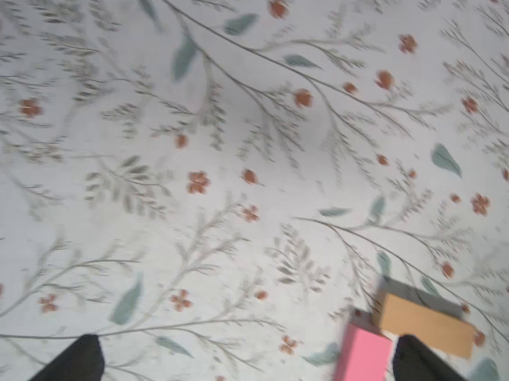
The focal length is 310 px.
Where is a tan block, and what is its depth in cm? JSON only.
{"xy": [446, 333], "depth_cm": 22.6}
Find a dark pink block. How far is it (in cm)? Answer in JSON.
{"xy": [363, 362], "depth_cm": 21.4}
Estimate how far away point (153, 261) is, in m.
0.217
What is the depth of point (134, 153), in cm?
22.4
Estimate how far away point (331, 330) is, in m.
0.228
